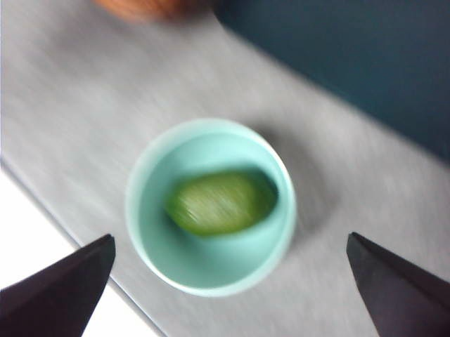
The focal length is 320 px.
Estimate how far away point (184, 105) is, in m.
0.300
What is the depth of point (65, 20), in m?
0.358
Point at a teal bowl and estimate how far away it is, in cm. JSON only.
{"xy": [241, 258], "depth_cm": 24.5}
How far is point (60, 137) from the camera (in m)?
0.332
